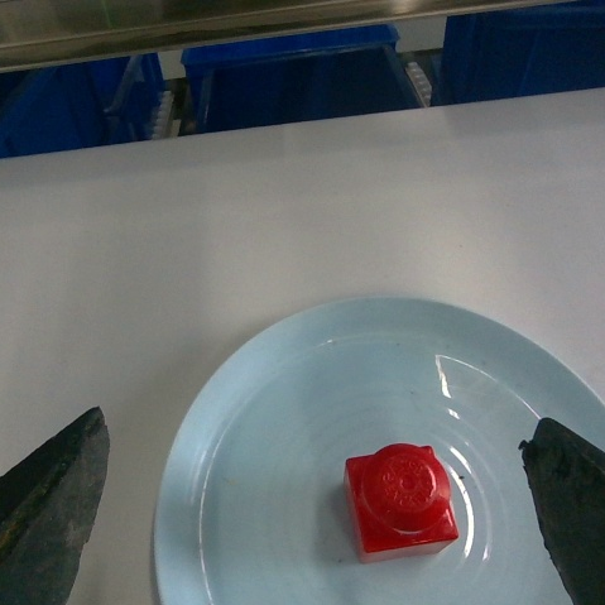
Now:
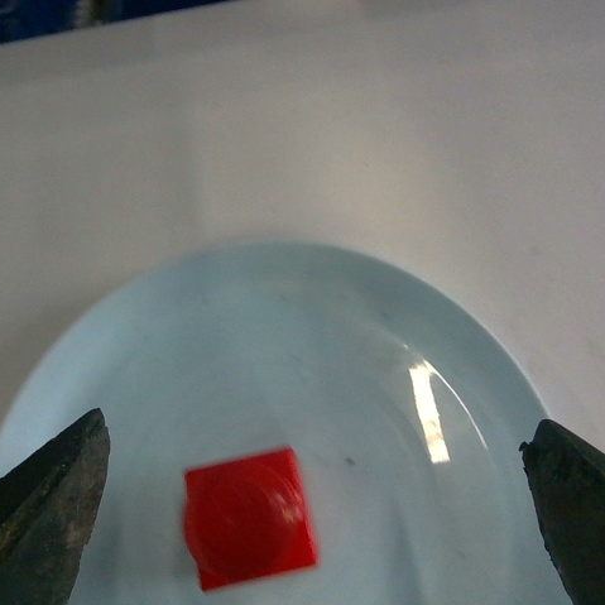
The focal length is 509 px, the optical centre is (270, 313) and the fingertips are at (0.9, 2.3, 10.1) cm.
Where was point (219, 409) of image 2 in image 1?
[349, 429]
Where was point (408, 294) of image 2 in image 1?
[505, 345]
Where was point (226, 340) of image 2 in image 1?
[352, 374]
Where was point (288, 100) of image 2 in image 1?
[395, 193]
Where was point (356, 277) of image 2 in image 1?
[460, 329]
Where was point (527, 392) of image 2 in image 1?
out of view
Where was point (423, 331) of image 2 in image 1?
[517, 376]
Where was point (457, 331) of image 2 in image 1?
[548, 377]
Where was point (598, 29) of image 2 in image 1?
out of view
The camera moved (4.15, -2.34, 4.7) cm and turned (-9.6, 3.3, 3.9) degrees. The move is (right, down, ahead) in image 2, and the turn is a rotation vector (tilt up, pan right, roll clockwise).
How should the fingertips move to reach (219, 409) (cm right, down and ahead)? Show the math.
Match in image 1: (349, 429)
Lens distortion: small
Corrected for the turn = (349, 429) rotated by (9.6, -3.3, -3.9) degrees = (322, 337)
Disparity in x = 322 - 219 = 103 px
Pixels from centre = 322 - 270 = 52 px
Depth = (focal length * move right - pixels from centre * move ahead) / disparity = (509 * 4.15 - 52 * 4.7) / 103 = (2112.35 - 244.4) / 103 = 1867.95 / 103 = 18.1 cm
Right of the camera = (x - centre x) * depth / focal length = (219 - 270) * 18.1 / 509 = -1.8 cm
Down from the camera = (y - centre y) * depth / focal length = (409 - 313) * 18.1 / 509 = 3.4 cm
From the fingertips = (right, down, depth) - fingertips = (-1.8, 3.4, 18.1) - (0.9, 2.3, 10.1) = (-2.7, 1.1, 8.0) cm
If I closed now, would that point be between the fingertips? no
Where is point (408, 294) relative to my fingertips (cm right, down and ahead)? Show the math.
Match in image 1: (505, 345)
Lens distortion: small
Corrected for the turn = (505, 345) rotated by (9.6, -3.3, -3.9) degrees = (470, 245)
Disparity in x = 470 - 408 = 62 px
Pixels from centre = 470 - 270 = 200 px
Depth = (focal length * move right - pixels from centre * move ahead) / disparity = (509 * 4.15 - 200 * 4.7) / 62 = (2112.35 - 940) / 62 = 1172.35 / 62 = 18.9 cm
Right of the camera = (x - centre x) * depth / focal length = (408 - 270) * 18.9 / 509 = 5.1 cm
Down from the camera = (y - centre y) * depth / focal length = (294 - 313) * 18.9 / 509 = -0.7 cm
From the fingertips = (right, down, depth) - fingertips = (5.1, -0.7, 18.9) - (0.9, 2.3, 10.1) = (4.2, -3.0, 8.8) cm
If I closed now, would that point be between the fingertips? no
